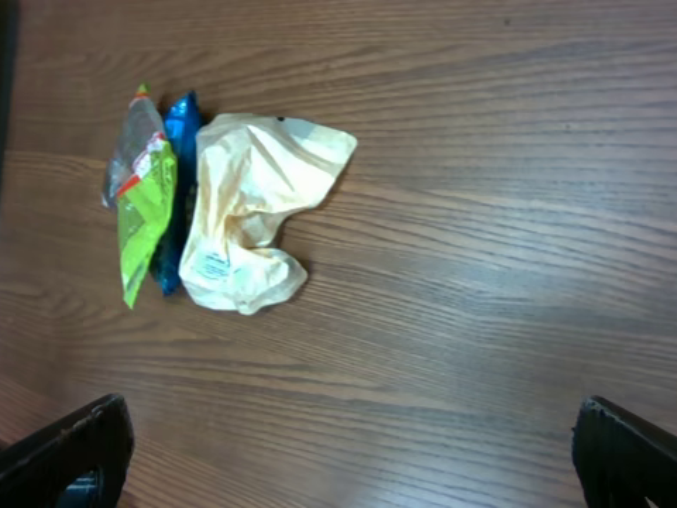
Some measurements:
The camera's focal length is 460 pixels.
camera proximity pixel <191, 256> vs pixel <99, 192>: Pixel <191, 256>.
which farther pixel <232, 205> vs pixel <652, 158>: Pixel <232, 205>.
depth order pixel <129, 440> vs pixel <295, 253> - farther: Pixel <295, 253>.
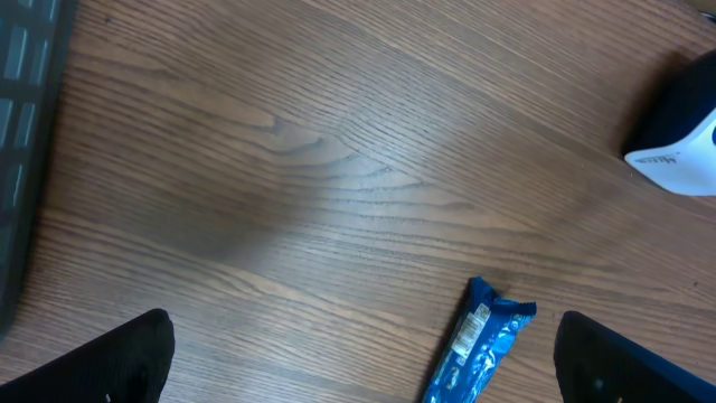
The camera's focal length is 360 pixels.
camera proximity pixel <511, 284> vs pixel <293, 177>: Pixel <293, 177>.
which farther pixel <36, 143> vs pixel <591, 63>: Pixel <591, 63>.
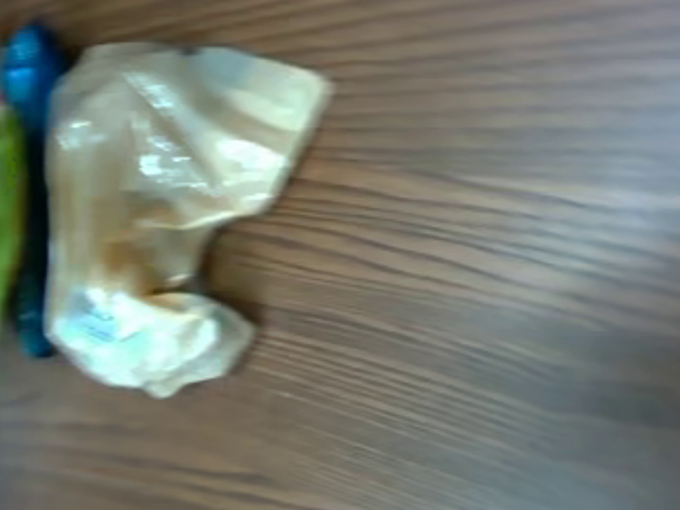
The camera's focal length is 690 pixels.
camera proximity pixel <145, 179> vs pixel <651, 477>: Pixel <651, 477>.
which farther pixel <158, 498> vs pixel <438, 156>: Pixel <158, 498>.
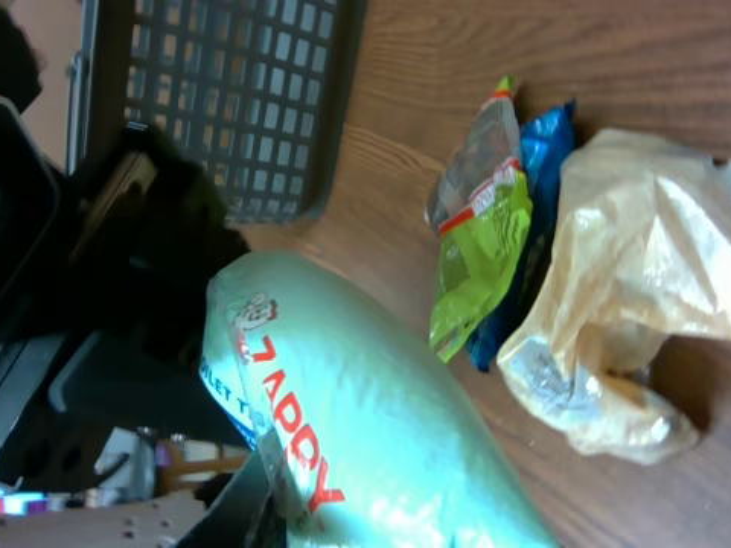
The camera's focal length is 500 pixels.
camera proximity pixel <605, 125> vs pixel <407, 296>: Pixel <605, 125>.
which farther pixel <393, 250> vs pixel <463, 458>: Pixel <393, 250>.
